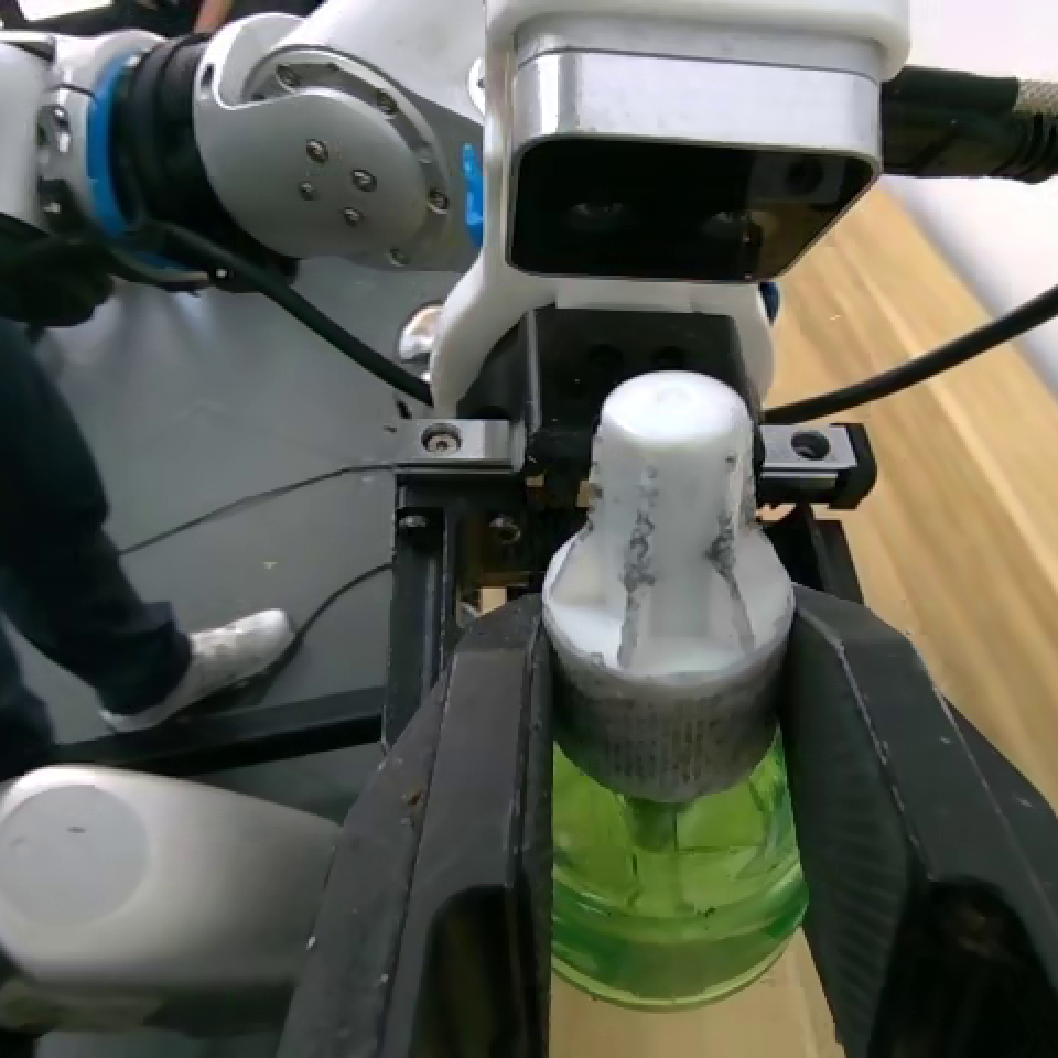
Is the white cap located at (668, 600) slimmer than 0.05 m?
Yes.

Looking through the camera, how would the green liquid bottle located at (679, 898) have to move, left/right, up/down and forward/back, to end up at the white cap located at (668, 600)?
0.003 m to the left, 0.037 m up, 0.021 m back.

